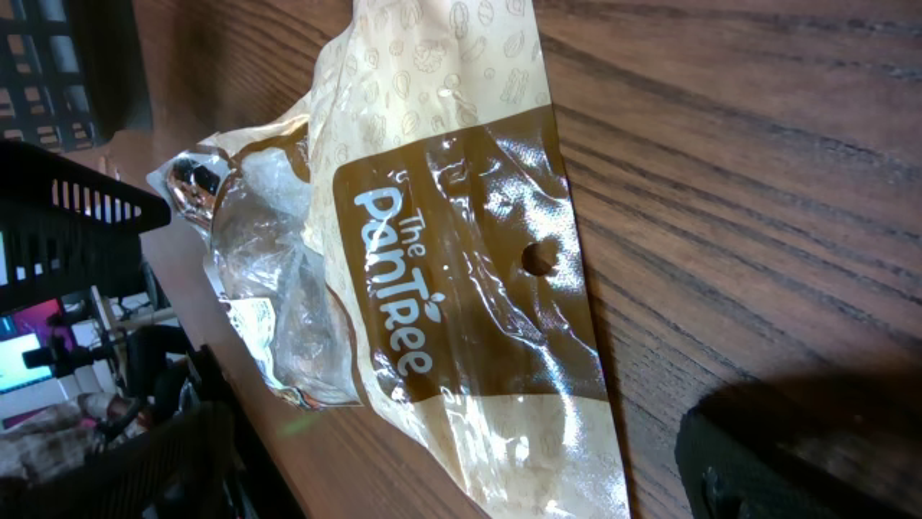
Question: how far is the packet @ (376,208) off the gripper centerline, left or right?
a) left: 22 mm
b) right: 22 mm
Answer: a

Question: End effector frame, image vertical: up or down toward the packet @ (376,208)?
a) up
b) down
Answer: a

Question: If I'm looking through this camera, how far away is the packet @ (376,208)?
a) 70 mm
b) 126 mm
Answer: b

